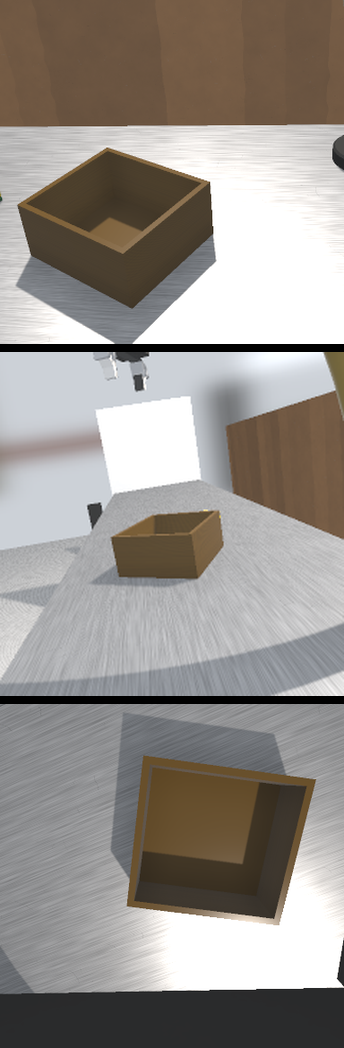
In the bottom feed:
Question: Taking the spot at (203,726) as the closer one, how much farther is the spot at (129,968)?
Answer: ~82 millimeters

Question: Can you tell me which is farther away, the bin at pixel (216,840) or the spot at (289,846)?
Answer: the bin at pixel (216,840)

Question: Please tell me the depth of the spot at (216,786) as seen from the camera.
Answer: ~382 millimeters

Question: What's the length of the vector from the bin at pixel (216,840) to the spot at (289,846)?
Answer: ~92 millimeters

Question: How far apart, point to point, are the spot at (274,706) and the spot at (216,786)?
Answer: ~103 millimeters

